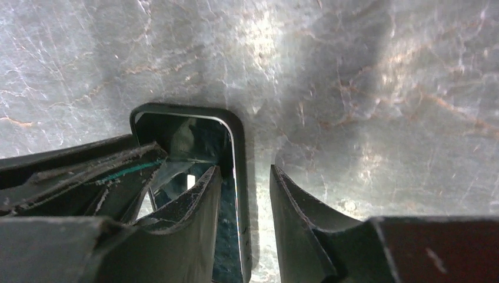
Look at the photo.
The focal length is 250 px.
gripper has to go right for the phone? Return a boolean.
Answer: false
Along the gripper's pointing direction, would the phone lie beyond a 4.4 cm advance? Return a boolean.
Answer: false
